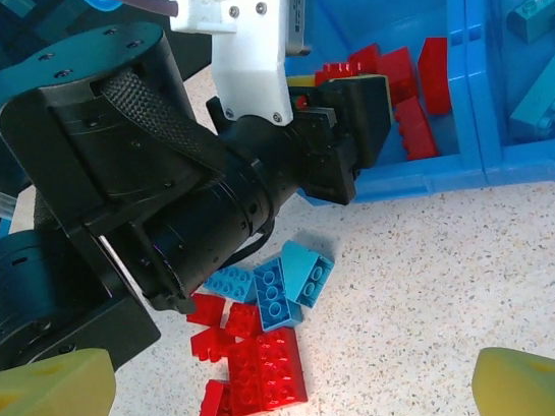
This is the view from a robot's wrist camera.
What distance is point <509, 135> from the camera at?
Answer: It's roughly 12.1 in from the lens.
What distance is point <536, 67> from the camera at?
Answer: It's roughly 13.0 in from the lens.
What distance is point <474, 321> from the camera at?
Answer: It's roughly 11.3 in from the lens.
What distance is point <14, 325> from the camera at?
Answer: It's roughly 5.9 in from the lens.
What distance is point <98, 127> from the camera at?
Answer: It's roughly 5.7 in from the lens.
